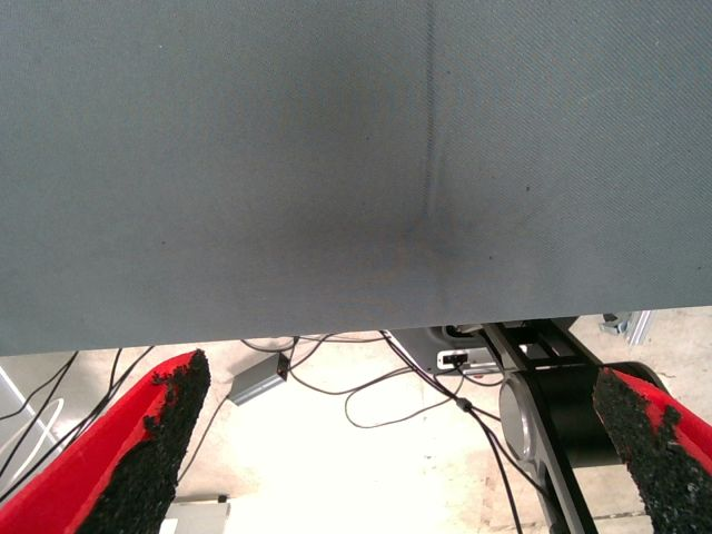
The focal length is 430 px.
Prompt: What's the distance between the spot at x=534, y=77 and the spot at x=233, y=277, in inches?
Response: Approx. 6.4 in

Prompt: Measure how far the spot at x=466, y=30 and the spot at x=247, y=28 are from each other. Report lengths in inches.
Response: Approx. 3.2 in

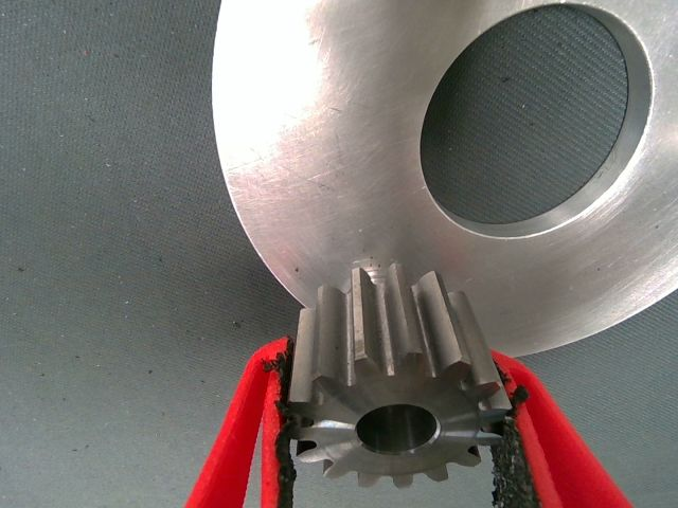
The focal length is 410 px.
Prompt: What's the distance between the spot at x=452, y=286 and the spot at x=84, y=241, in inches?
Response: Approx. 3.8 in

Prompt: Measure how far the spot at x=379, y=130 and the spot at x=551, y=56 are from each other. Report lengths in inches.
Response: Approx. 1.6 in

